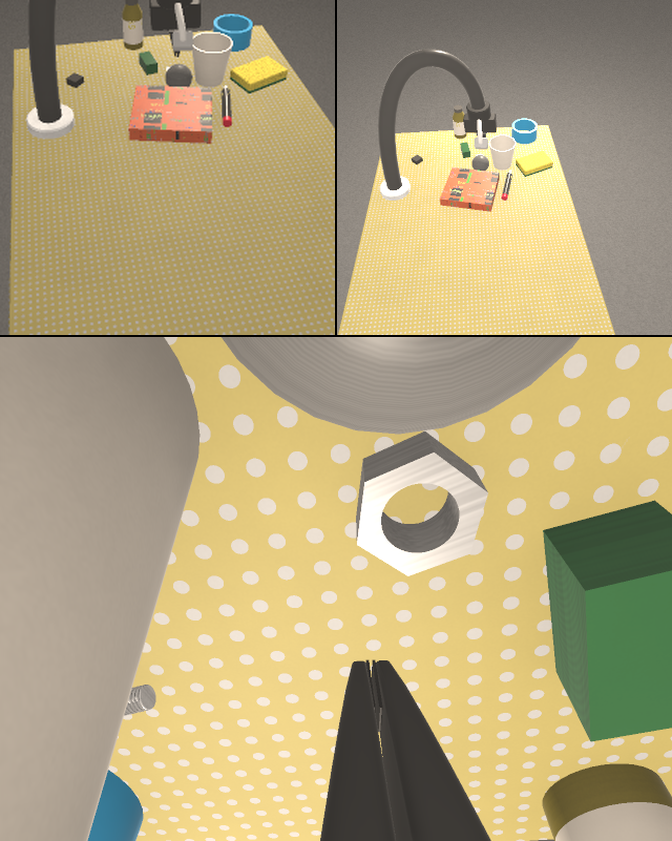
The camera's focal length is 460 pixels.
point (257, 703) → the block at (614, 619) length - 10.9 centimetres.
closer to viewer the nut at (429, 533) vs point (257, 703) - The nut at (429, 533).
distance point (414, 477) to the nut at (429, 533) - 1.9 centimetres.
